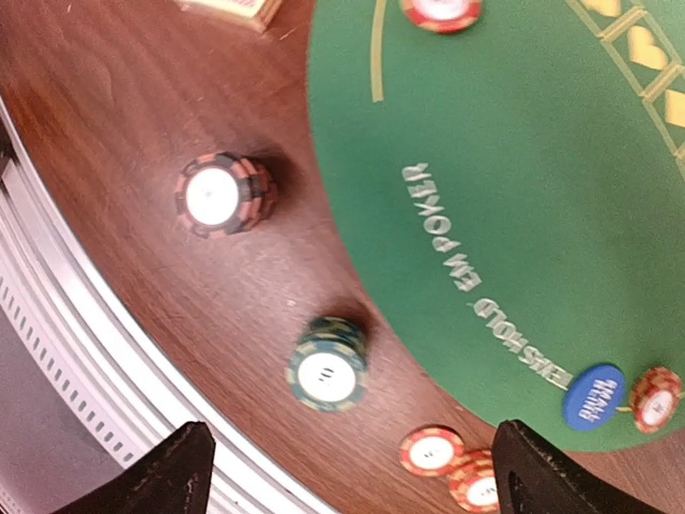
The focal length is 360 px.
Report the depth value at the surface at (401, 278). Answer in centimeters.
18.8 cm
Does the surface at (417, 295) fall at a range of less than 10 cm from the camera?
no
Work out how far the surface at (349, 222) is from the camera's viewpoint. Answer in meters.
0.186 m
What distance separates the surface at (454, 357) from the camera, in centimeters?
19.2 cm
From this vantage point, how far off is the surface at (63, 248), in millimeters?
207 mm
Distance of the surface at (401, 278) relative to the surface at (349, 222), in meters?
0.040 m
